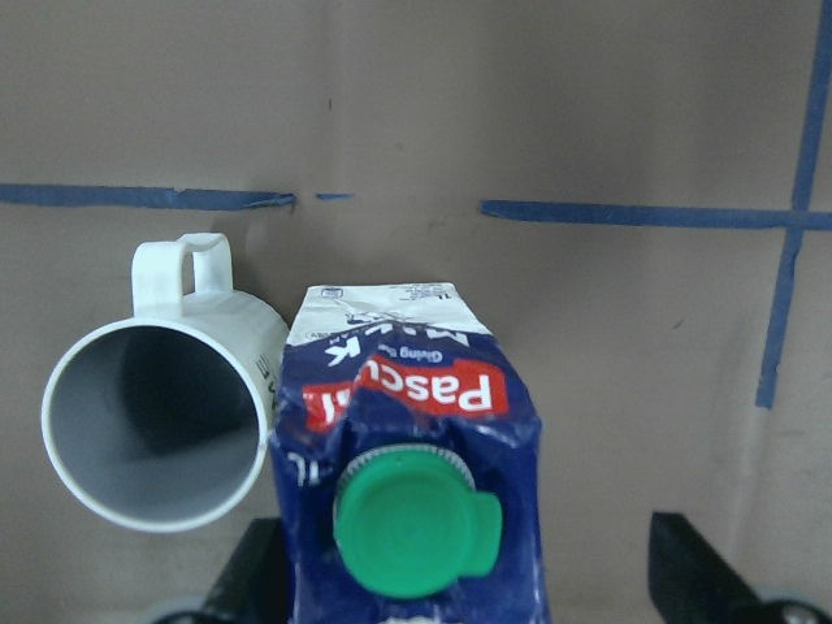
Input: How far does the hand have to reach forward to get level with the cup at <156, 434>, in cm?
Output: 11.7 cm
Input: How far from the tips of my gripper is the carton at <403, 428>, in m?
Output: 0.048 m
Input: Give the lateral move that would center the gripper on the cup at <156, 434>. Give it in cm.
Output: left by 13.4 cm
